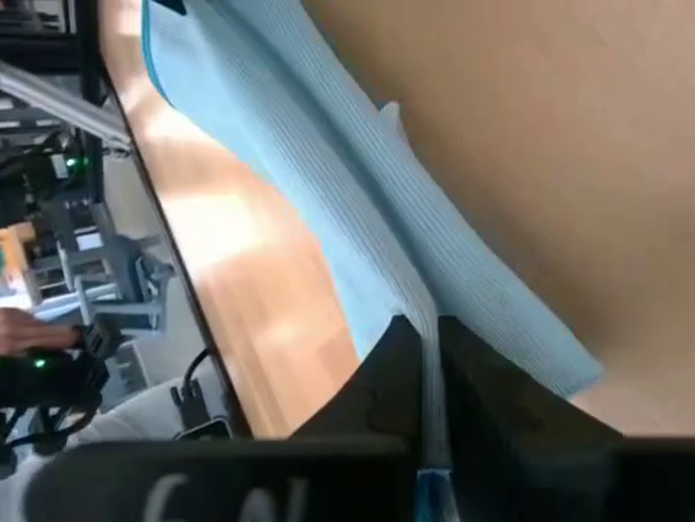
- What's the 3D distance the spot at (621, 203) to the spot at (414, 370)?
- approx. 6.3 cm
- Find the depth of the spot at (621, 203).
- approx. 9.7 cm
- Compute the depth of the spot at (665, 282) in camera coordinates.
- approx. 9.4 cm
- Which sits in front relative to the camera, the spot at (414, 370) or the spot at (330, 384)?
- the spot at (414, 370)
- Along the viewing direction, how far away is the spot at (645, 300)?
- approx. 9.8 cm
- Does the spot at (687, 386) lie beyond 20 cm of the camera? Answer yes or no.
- no
